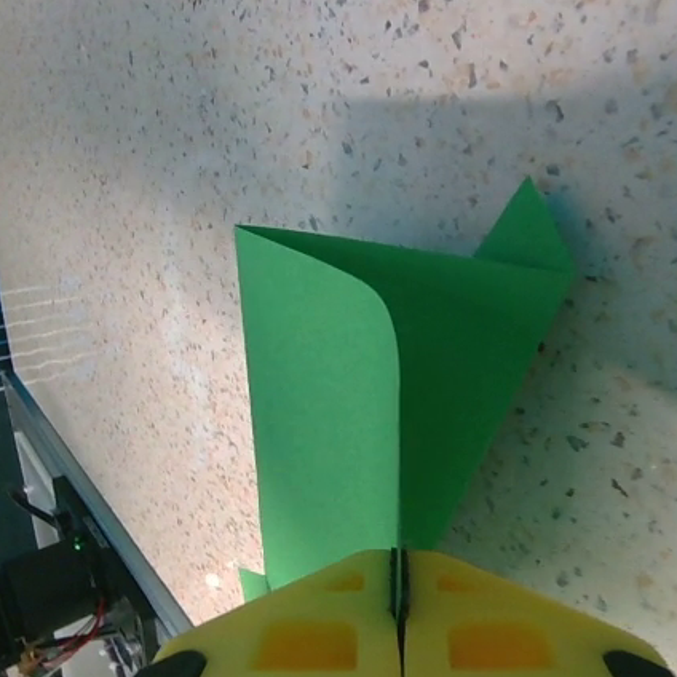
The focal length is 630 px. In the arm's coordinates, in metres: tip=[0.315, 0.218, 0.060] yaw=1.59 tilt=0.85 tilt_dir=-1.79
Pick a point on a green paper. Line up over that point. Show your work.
Green paper: at (388, 353)
Spot straight below the gripper: (595, 470)
Offset right in the image ≈ -0.015 m
Offset up in the image ≈ 0.030 m
Image right, in the arm's axes = (cos(yaw), sin(yaw)) = (cos(1.59), sin(1.59)) = (-0.019, 1.000)
Image up, in the arm's axes = (-sin(yaw), cos(yaw)) = (-1.000, -0.019)
Move = offset right · image right + offset up · image up = -0.015 · (-0.019, 1.000) + 0.030 · (-1.000, -0.019) = (-0.030, -0.016) m
New position = tip + move = (0.315, 0.218) + (-0.030, -0.016) = (0.285, 0.202) m
Distance to move = √((-0.030)² + (-0.016)²) = 0.034 m
Already lined up (within 0.02 m)? 0.034 ≥ 0.02, so no
